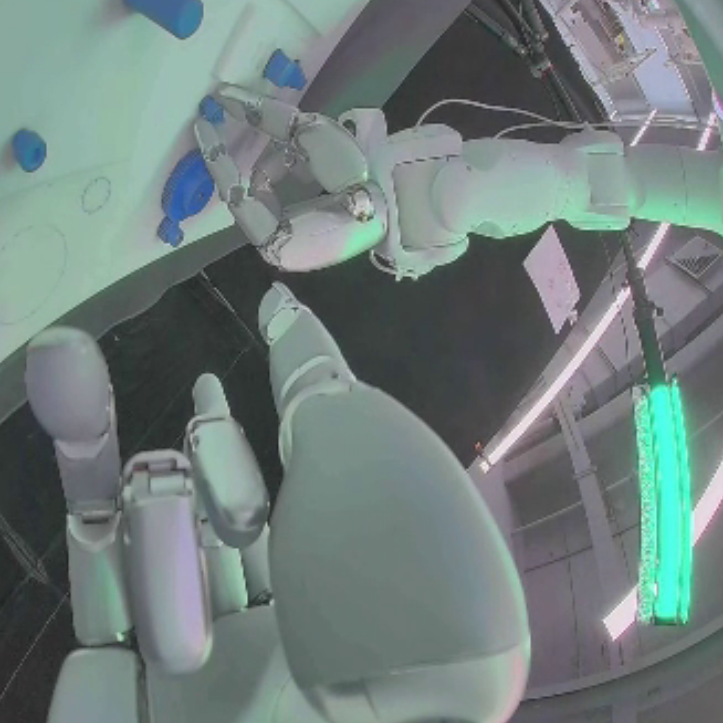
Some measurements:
Operator: So how far away from us is the surface at [248, 264] in this picture?
Robot: That's 99.1 cm.
Operator: Quick one: depth of the surface at [412, 381]?
Robot: It's 103.7 cm away.
Operator: Please verify whether the lens is less than 70 cm from the surface at [522, 385].
Robot: nope
Operator: Not the pixel distance, the real one: how far is the surface at [522, 385] from the surface at [51, 556]?
Robot: About 156.8 cm, straight-line.
Operator: how far apart the surface at [195, 365] and the surface at [140, 399]
Robot: Best guess: 21.4 cm.
Operator: I need to know if the surface at [140, 399] is closer than 140 cm to the camera.
Robot: yep
Operator: How distant is the surface at [248, 264] from the surface at [412, 381]?
Robot: It comes to 65.6 cm.
Operator: Tell me the distance from the viewpoint to the surface at [51, 556].
Robot: 35.9 cm.
